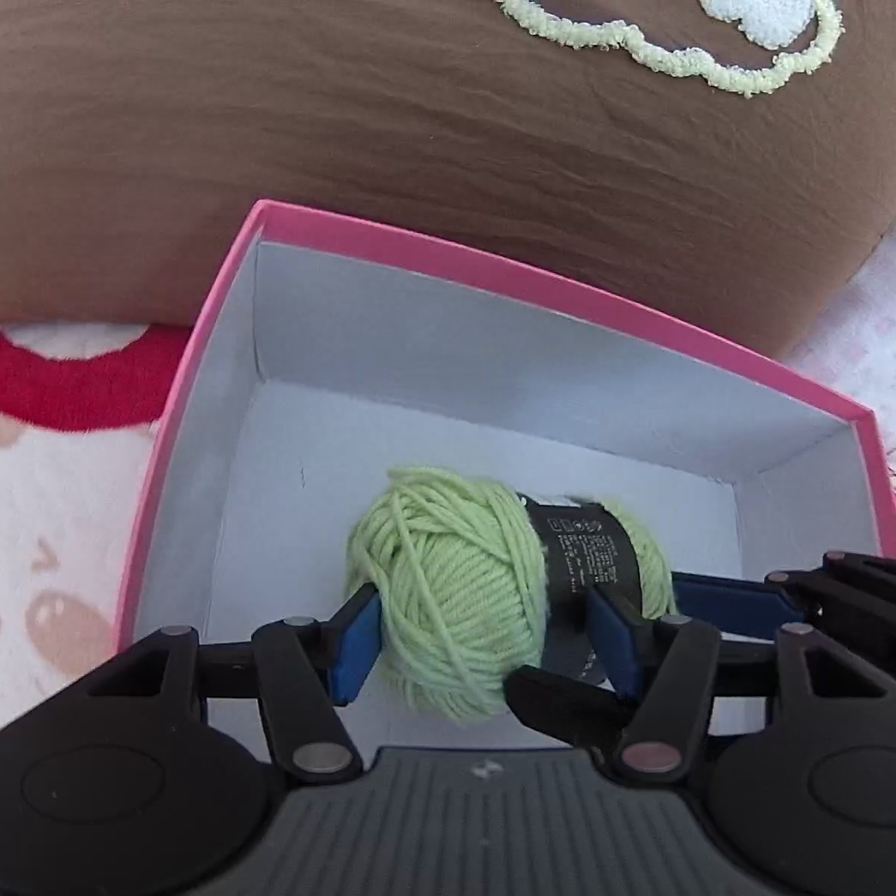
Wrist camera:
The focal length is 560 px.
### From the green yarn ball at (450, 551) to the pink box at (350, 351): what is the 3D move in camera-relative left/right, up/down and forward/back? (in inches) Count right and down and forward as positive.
-1.8, -2.6, 3.1

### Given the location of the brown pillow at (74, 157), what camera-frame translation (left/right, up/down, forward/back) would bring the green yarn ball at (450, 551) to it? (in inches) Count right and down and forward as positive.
-5.5, -5.2, 0.1

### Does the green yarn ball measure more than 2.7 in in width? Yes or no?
No

